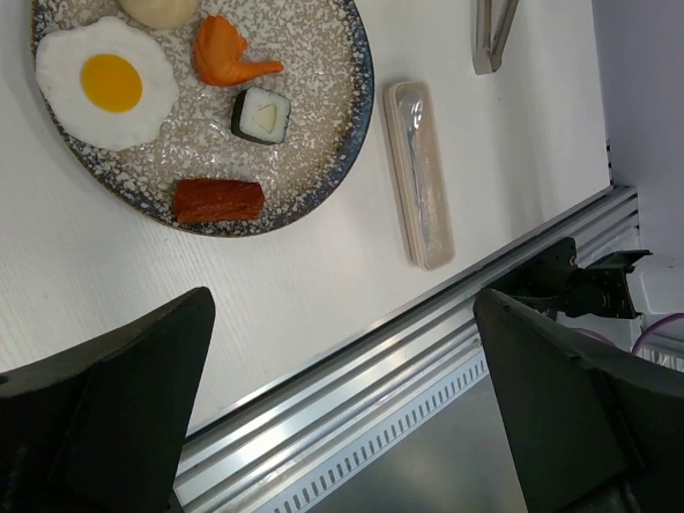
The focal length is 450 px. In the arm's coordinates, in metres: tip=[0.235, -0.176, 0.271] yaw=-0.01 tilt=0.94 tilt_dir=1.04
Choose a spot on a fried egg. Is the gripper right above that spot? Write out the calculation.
Fried egg: pixel (103, 74)
Where the gripper would land: (171, 238)
Gap right in the image ≈ -0.047 m
Gap up in the image ≈ 0.118 m
Image right, in the arm's axes = (cos(yaw), sin(yaw)) = (cos(-0.01), sin(-0.01)) = (1.000, -0.010)
Image up, in the arm's axes = (-sin(yaw), cos(yaw)) = (0.010, 1.000)
Move = gap right * image right + gap up * image up = -0.047 * (1.000, -0.010) + 0.118 * (0.010, 1.000) = (-0.046, 0.118) m
Goal = tip + move = (0.235, -0.176) + (-0.046, 0.118) = (0.189, -0.058) m
Distance to move = sqrt((-0.046)^2 + 0.118^2) = 0.127 m
Lined up (within 0.02 m)? 0.127 >= 0.02, so no
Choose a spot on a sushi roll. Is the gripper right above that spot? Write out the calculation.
Sushi roll: pixel (260, 120)
Where the gripper would land: (171, 238)
Gap right in the image ≈ 0.065 m
Gap up in the image ≈ 0.096 m
Image right, in the arm's axes = (cos(yaw), sin(yaw)) = (cos(-0.01), sin(-0.01)) = (1.000, -0.010)
Image up, in the arm's axes = (-sin(yaw), cos(yaw)) = (0.010, 1.000)
Move = gap right * image right + gap up * image up = 0.065 * (1.000, -0.010) + 0.096 * (0.010, 1.000) = (0.066, 0.095) m
Goal = tip + move = (0.235, -0.176) + (0.066, 0.095) = (0.301, -0.081) m
Distance to move = sqrt(0.066^2 + 0.095^2) = 0.116 m
Lined up (within 0.02 m)? 0.116 >= 0.02, so no
